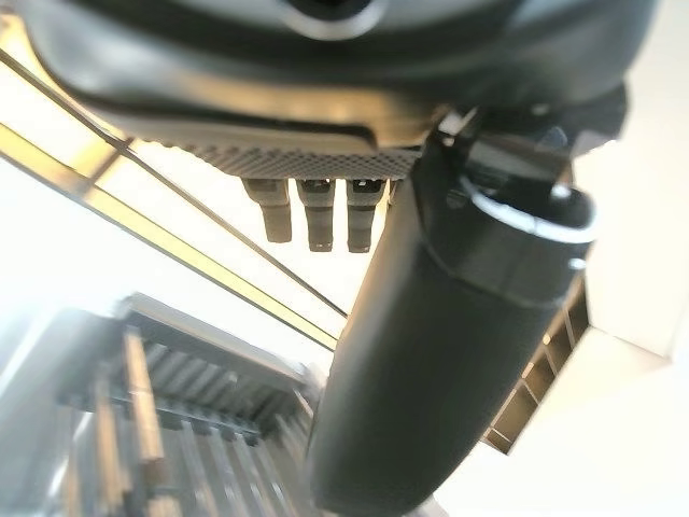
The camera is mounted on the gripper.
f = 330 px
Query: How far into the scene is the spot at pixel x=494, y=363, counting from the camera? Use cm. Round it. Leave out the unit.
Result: 6
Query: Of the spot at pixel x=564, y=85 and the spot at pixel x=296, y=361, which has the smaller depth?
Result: spot at pixel x=564, y=85
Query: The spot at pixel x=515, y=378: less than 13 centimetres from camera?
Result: yes
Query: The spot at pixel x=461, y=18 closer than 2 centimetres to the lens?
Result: no
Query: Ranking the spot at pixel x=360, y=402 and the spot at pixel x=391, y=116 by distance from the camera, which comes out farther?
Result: spot at pixel x=360, y=402
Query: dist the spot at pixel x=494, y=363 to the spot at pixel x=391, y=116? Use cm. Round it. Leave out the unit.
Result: 5
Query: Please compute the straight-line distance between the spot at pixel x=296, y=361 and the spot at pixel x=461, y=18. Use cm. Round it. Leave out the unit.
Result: 43
